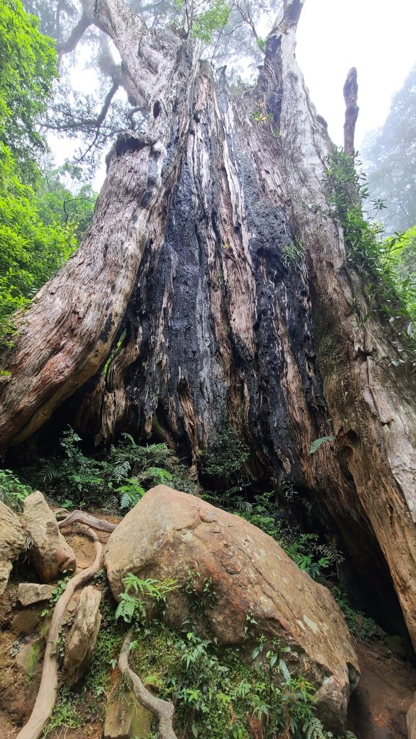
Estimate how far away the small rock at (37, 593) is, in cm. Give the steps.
Endpoints: (16, 595), (52, 595)
True size ≈ 28.2 cm
Size in the image = 52 − 16 = 36 px
Focal length ≈ 330 px
Depth = focal length × true size ÷ size in the image = 330 × 28.2 ÷ 36 = 258.5 cm
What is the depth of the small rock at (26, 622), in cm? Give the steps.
Endpoints: (11, 622), (39, 622)
True size ≈ 21.4 cm
Size in the image = 39 − 11 = 28 px
Depth = focal length × true size ÷ size in the image = 330 × 21.4 ÷ 28 = 252.2 cm
